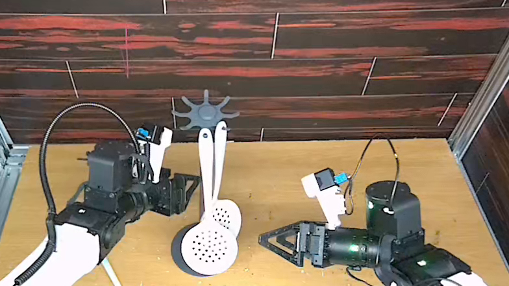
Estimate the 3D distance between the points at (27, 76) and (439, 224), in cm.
99.7
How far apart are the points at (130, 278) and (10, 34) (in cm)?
57.2
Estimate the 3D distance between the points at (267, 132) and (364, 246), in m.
0.611
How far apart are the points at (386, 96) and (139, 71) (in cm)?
58.5
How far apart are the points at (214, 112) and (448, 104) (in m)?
0.735
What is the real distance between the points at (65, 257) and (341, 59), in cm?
75.9
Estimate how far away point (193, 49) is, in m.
1.021
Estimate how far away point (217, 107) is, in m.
0.728
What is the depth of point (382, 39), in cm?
99.9
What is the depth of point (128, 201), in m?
0.721
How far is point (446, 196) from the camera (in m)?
1.158
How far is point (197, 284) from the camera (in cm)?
98.5
